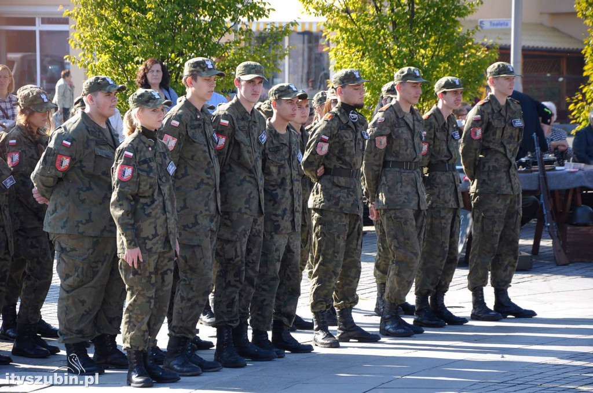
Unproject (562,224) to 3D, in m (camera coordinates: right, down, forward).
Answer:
(3.65, 0.38, 19.97)

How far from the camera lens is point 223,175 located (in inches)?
457

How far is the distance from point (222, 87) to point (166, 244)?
10427 millimetres

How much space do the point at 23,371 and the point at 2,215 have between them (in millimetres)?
1392

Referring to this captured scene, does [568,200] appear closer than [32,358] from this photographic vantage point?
No

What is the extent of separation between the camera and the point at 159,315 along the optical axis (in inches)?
415

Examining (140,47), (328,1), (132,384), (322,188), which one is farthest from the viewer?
(328,1)

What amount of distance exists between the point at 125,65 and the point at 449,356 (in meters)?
9.04

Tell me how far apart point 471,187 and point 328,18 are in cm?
911

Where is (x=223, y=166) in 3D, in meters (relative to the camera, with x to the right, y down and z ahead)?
(-0.58, -0.24, 11.63)

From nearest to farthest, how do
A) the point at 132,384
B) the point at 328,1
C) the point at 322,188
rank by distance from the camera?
the point at 132,384
the point at 322,188
the point at 328,1

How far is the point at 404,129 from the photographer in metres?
13.3

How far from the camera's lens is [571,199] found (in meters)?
20.4

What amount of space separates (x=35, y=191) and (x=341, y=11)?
13.0 m

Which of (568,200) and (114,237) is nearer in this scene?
(114,237)

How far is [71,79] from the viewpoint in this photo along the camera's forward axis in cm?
3787

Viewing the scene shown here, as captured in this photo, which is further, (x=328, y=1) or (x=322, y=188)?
(x=328, y=1)

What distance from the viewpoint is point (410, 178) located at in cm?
1331

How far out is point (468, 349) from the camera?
12.2 meters

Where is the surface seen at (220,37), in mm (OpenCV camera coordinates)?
(-1071, -2240, 20438)

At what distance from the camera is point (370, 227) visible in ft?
83.3

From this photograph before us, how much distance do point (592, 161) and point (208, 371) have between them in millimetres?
11839

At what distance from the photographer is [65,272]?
10.8 meters
